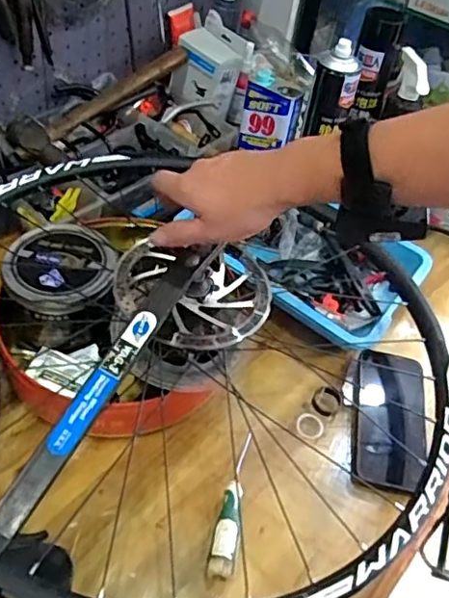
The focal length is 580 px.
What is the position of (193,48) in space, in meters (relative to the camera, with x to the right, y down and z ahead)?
(-0.052, -0.424, 0.929)

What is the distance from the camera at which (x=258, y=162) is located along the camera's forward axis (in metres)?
0.445

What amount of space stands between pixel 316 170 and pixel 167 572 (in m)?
0.406

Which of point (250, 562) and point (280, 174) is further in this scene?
point (250, 562)

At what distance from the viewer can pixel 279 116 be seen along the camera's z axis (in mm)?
870

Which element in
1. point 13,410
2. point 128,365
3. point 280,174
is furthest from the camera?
point 13,410

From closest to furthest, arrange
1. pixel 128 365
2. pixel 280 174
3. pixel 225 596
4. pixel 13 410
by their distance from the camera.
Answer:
pixel 280 174 < pixel 128 365 < pixel 225 596 < pixel 13 410

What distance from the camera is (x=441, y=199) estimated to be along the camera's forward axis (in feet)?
1.260

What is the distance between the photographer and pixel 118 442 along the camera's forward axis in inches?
25.46

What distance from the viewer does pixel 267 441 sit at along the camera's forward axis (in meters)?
0.654

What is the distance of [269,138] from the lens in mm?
906

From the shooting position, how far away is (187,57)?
93.2 cm

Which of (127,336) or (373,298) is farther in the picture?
(373,298)

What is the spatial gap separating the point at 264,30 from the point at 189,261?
2.443ft

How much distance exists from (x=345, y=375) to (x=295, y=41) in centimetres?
69.2

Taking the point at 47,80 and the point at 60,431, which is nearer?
the point at 60,431

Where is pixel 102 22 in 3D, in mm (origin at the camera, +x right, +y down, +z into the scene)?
(-196, -447, 886)

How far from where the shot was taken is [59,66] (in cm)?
88.5

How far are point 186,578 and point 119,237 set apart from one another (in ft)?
1.414

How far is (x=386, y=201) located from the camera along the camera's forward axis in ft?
1.383

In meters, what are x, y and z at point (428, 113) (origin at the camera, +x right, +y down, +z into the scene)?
(0.139, -0.127, 0.378)

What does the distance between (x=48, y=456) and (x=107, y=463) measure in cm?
18.2

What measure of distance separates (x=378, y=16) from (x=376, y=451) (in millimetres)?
609
